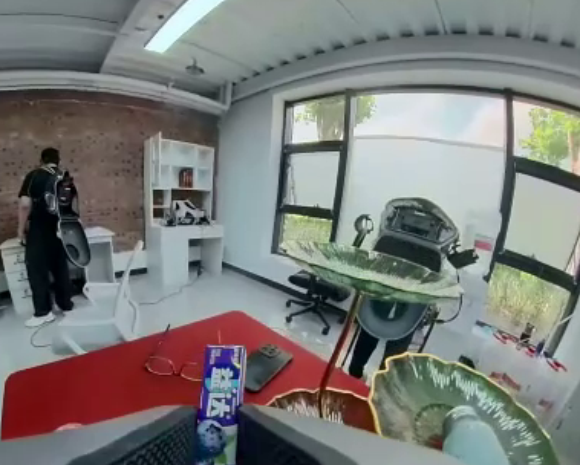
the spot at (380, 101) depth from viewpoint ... 2.7 m.
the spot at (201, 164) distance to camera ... 3.4 m.
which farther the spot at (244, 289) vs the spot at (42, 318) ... The spot at (244, 289).
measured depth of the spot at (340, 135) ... 3.0 m.
